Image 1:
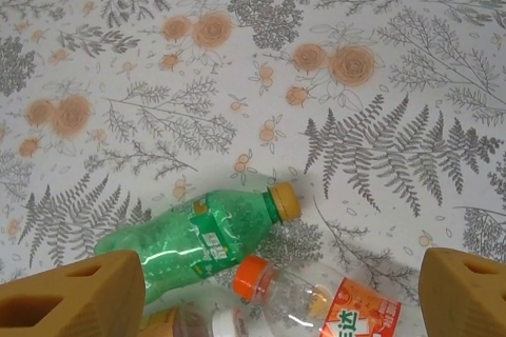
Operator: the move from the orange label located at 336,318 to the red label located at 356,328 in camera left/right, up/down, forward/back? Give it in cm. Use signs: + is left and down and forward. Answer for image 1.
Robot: (-1.2, +0.4, -0.4)
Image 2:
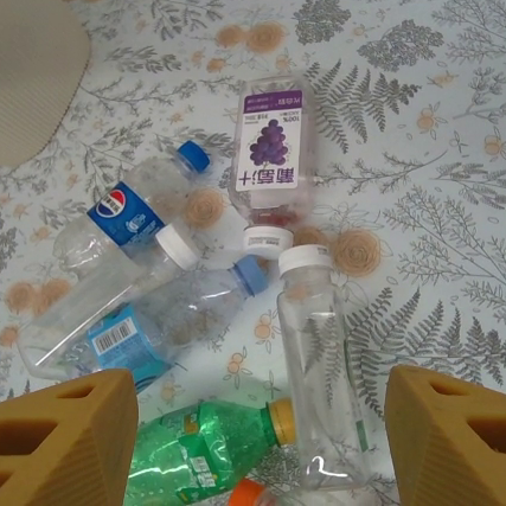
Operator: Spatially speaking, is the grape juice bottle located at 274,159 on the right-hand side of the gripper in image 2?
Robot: Yes.
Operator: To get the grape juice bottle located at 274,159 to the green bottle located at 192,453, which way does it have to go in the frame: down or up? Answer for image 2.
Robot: down
